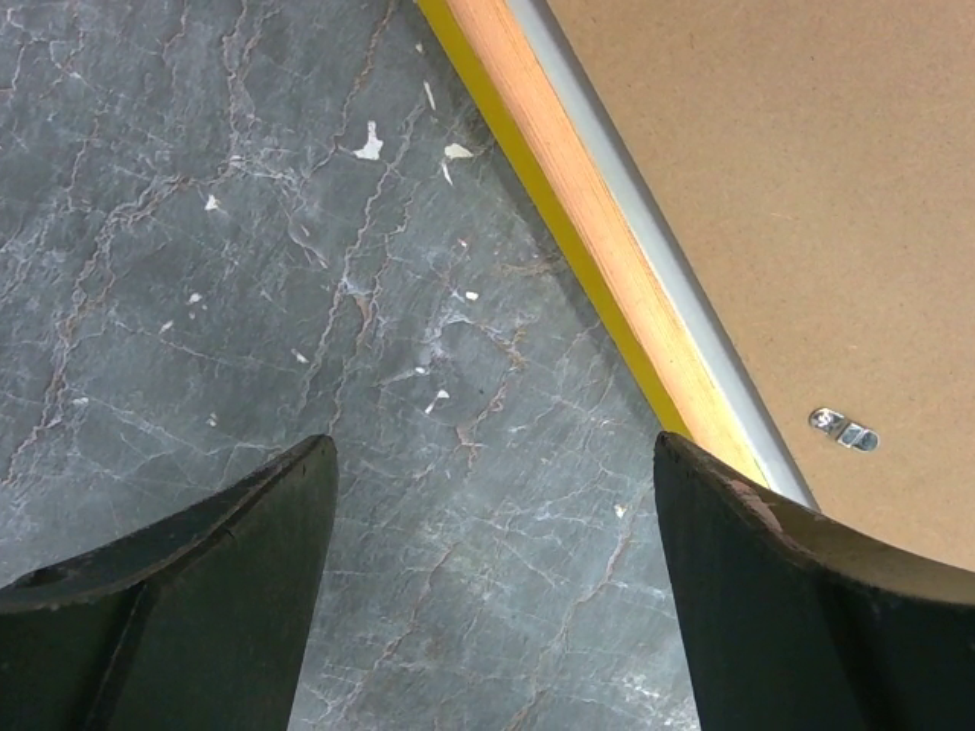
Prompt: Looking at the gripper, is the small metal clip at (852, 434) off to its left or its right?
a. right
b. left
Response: a

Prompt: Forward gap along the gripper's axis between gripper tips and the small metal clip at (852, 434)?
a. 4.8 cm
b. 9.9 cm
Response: a

